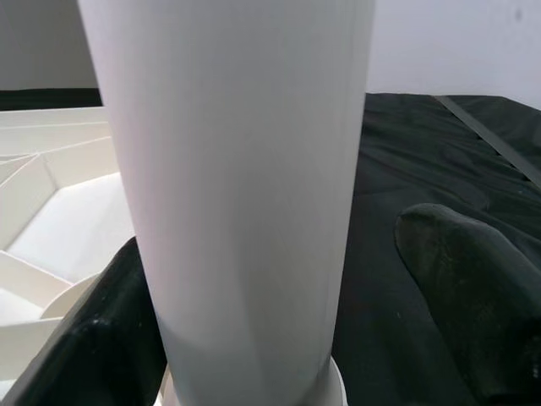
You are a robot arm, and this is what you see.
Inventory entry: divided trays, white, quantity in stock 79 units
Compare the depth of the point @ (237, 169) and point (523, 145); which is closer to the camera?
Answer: point @ (237, 169)
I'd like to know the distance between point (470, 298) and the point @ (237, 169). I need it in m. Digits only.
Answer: 0.051
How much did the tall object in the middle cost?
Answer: The photo can't show what it cost, so I can't tell.
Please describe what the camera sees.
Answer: A smooth, pale, tapering object fills the middle of the view, with dark gripper fingers on either side of it. To the left is a white tray with divided compartments, and to the right is a black surface with a grey strip across it. A plain, pale wall is behind.
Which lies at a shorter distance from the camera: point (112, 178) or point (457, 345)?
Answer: point (457, 345)
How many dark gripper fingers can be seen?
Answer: Two dark gripper fingers can be seen.
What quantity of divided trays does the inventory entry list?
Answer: The entry lists 79 units.
